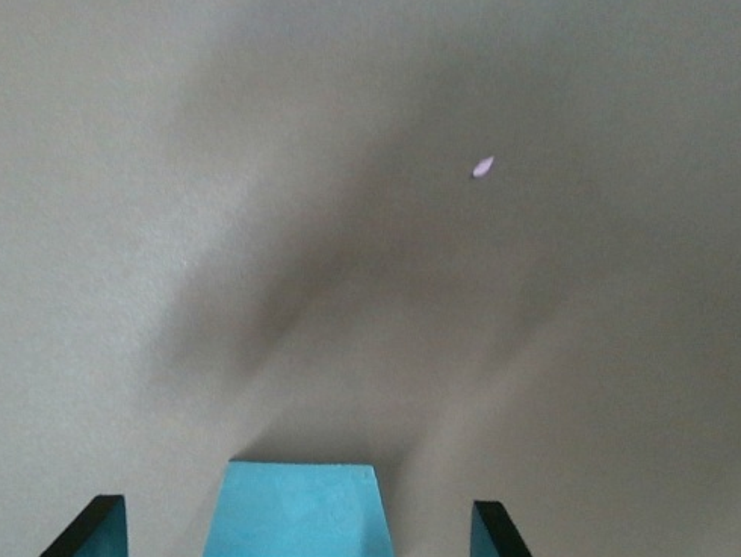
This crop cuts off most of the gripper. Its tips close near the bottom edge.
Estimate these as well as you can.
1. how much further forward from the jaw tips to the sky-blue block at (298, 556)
~12 millimetres
